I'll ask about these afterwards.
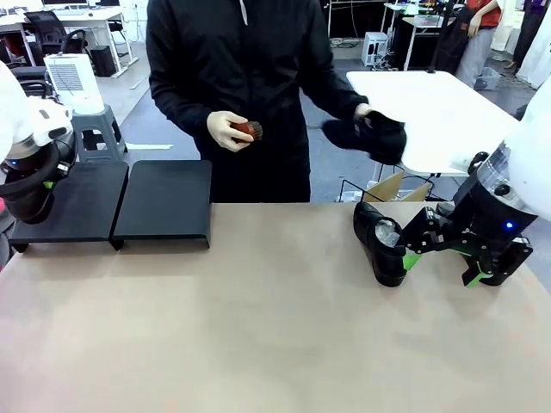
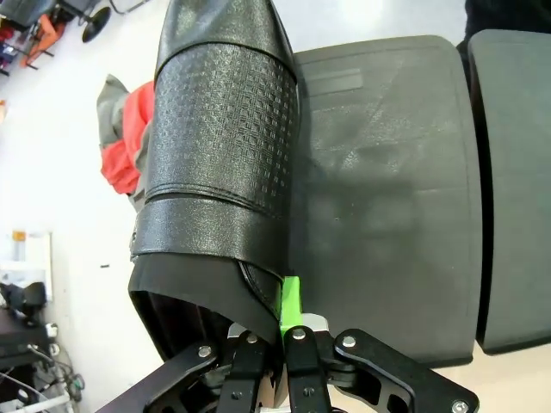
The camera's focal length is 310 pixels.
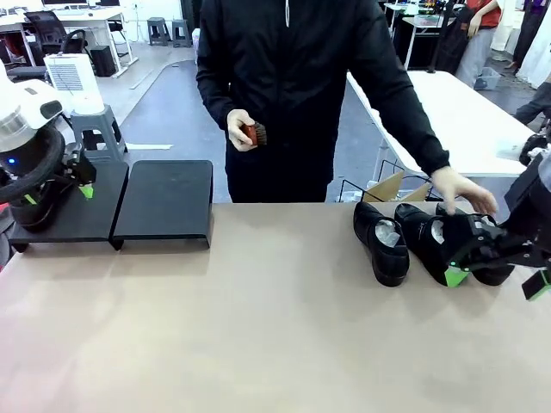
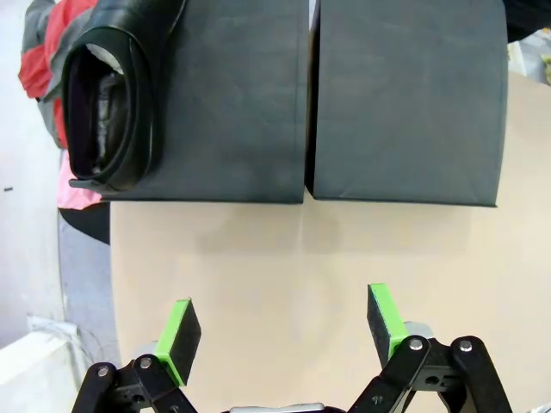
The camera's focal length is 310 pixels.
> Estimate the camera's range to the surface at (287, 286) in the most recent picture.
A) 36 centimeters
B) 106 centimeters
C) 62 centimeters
A) 36 centimeters
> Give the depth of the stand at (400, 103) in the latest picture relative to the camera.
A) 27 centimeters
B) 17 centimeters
A) 27 centimeters
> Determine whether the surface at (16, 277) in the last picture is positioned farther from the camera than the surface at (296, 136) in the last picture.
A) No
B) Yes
B) Yes
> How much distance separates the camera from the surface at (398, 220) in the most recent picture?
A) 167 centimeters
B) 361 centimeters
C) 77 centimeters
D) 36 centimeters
D) 36 centimeters
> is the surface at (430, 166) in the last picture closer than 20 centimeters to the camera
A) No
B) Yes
A) No
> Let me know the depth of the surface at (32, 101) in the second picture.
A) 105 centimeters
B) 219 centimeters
B) 219 centimeters
